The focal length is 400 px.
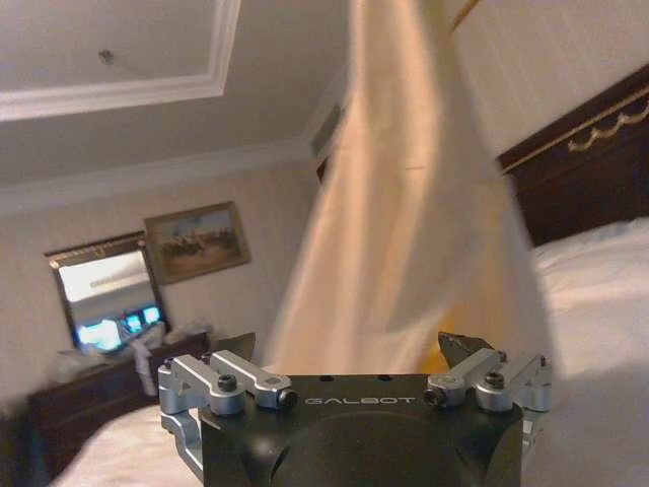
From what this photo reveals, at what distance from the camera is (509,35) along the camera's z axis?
75.86 inches

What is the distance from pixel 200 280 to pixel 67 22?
2103mm

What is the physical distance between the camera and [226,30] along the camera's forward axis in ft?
8.06

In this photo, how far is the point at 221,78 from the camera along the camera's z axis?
2.86 m

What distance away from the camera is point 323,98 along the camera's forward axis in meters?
3.60

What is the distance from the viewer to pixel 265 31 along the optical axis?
2.53 metres

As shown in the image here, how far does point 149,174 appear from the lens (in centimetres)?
363.2

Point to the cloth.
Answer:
(407, 203)

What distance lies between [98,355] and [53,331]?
0.59 m

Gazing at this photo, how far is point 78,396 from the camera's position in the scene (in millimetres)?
2637

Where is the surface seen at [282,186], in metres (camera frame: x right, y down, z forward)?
(-0.450, -0.642, 4.087)

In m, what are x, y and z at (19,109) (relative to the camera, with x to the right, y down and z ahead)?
(-1.901, -0.868, 2.454)

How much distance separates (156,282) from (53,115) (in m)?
1.47

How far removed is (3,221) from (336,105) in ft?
9.43

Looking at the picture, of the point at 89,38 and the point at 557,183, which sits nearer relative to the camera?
the point at 557,183

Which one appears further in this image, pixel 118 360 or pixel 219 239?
pixel 219 239

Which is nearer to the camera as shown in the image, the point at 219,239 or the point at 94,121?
the point at 94,121

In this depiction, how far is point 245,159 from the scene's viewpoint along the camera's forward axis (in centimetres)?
401.5
